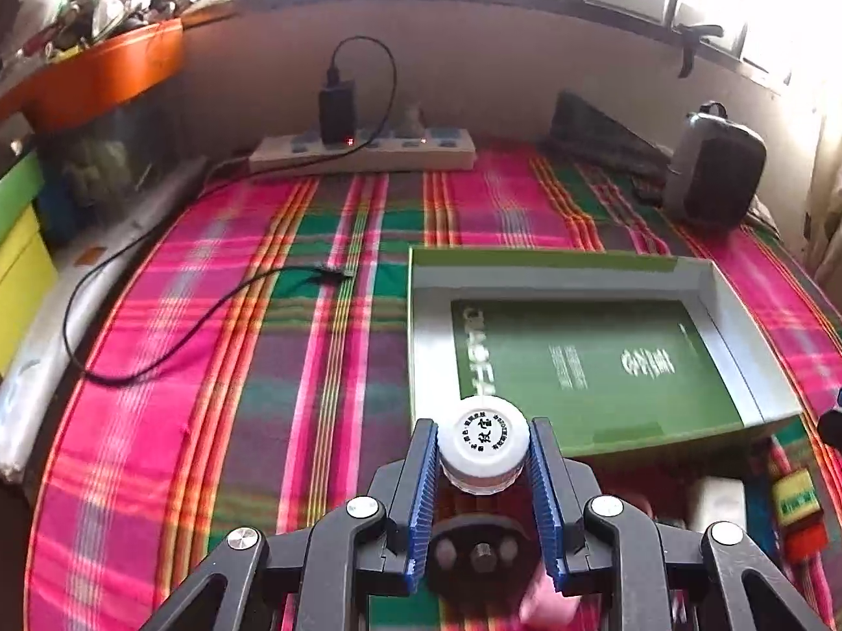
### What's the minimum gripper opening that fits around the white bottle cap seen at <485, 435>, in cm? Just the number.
2.6

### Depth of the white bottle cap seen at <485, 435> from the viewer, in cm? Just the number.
11.2

